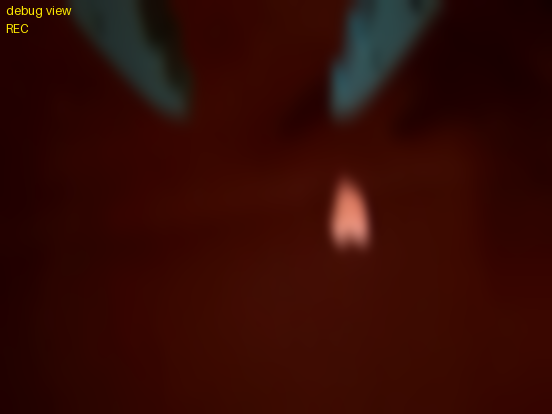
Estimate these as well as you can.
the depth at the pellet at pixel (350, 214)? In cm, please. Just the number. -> 16.5
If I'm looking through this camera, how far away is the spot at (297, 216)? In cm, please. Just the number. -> 18.5
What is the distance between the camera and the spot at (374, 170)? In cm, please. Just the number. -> 18.1
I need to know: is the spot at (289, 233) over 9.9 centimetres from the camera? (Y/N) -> Y.
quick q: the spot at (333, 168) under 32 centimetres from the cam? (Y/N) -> Y.
